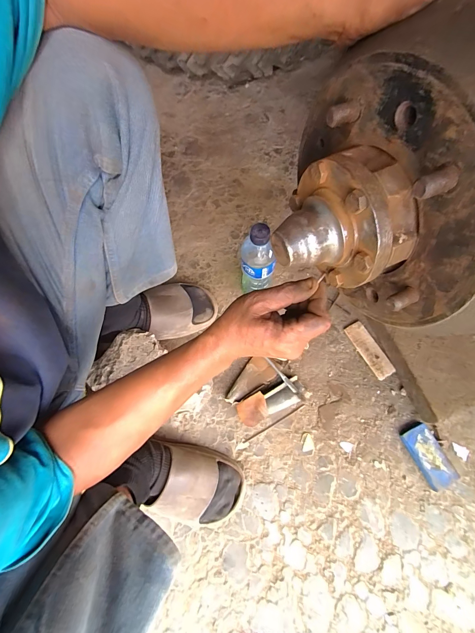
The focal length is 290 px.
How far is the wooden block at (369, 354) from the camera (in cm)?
63.6
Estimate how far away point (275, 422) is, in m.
0.582
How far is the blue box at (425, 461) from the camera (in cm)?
55.7
